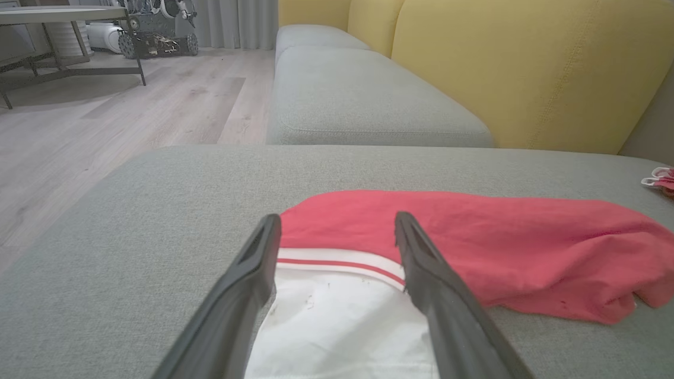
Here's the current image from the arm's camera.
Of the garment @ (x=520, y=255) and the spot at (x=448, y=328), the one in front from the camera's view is the spot at (x=448, y=328).
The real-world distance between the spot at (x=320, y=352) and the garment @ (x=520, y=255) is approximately 7.3 inches.
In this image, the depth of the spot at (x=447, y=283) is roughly 2.9 inches.
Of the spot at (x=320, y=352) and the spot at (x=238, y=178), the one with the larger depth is the spot at (x=238, y=178).
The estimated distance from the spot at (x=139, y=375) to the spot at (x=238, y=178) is 9.4 inches.
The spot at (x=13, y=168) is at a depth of 40.3 inches.
